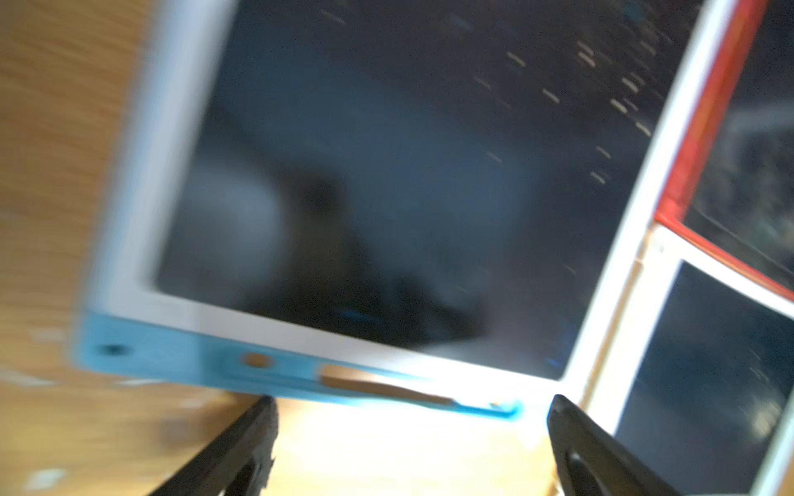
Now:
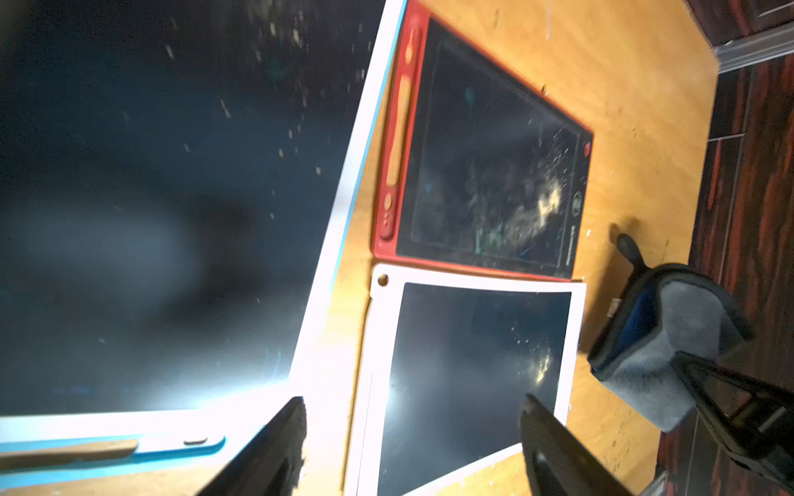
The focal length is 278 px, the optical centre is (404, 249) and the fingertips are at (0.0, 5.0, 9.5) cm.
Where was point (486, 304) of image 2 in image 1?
[742, 315]
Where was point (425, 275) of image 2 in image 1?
[698, 256]
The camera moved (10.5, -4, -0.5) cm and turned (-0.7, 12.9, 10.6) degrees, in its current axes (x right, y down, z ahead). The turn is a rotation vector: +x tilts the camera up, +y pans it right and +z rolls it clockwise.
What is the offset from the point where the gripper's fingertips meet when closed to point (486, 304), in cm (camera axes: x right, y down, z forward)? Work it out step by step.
In image 1: (742, 315)
Lens distortion: small
Corrected for the turn = (742, 315) rotated by (0.7, -12.9, -10.6) degrees = (623, 253)
Parallax in x = 623 − 486 = 137 px
Pixels from centre = 623 − 404 = 219 px
Depth = (focal length × move right − pixels from centre × move ahead) / parallax = (278 × 10.5 − 219 × (-0.5)) / 137 = (2919 − (-109.5)) / 137 = 3028.5 / 137 = 22.1 cm
Right of the camera ≈ 6.5 cm
Down from the camera ≈ 4.0 cm
Offset = (right, down, depth) − fingertips = (6.5, 4.0, 22.1) − (0.0, 5.0, 9.5) = (6.5, -1.0, 12.6) cm
Between the fingers? no
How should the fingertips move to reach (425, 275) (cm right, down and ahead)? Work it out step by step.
In image 1: (698, 256)
Lens distortion: small
Corrected for the turn = (698, 256) rotated by (0.7, -12.9, -10.6) degrees = (587, 212)
Parallax in x = 587 − 425 = 162 px
Pixels from centre = 587 − 404 = 183 px
Depth = (focal length × move right − pixels from centre × move ahead) / parallax = (278 × 10.5 − 183 × (-0.5)) / 162 = (2919 − (-91.5)) / 162 = 3010.5 / 162 = 18.6 cm
Right of the camera = (x − centre x) × depth / focal length = (425 − 404) × 18.6 / 278 = 1.4 cm
Down from the camera = (y − centre y) × depth / focal length = (275 − 249) × 18.6 / 278 = 1.7 cm
Offset = (right, down, depth) − fingertips = (1.4, 1.7, 18.6) − (0.0, 5.0, 9.5) = (1.4, -3.3, 9.1) cm
Between the fingers? no
